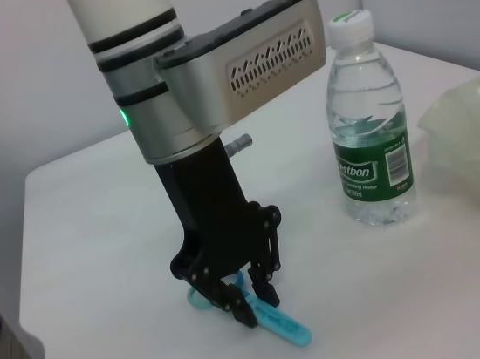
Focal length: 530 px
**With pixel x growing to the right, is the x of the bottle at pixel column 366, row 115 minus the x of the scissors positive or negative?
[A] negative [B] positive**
B

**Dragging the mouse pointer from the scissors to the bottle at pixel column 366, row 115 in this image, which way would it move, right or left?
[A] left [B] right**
B

